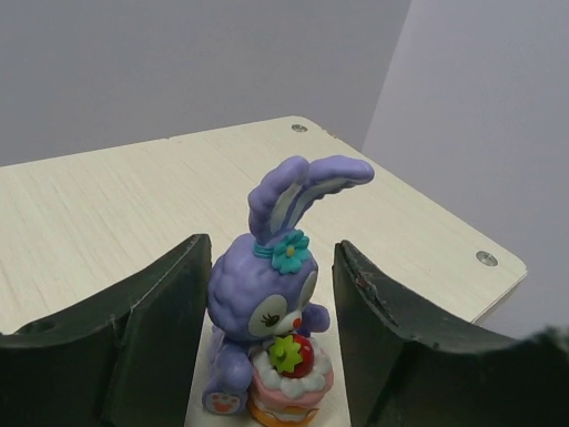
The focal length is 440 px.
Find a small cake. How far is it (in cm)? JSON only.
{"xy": [293, 375], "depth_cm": 12.7}
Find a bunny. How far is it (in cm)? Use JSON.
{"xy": [263, 278], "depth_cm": 12.3}
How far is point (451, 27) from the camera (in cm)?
61.6
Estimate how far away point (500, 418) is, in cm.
4.3
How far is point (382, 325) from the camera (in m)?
0.078
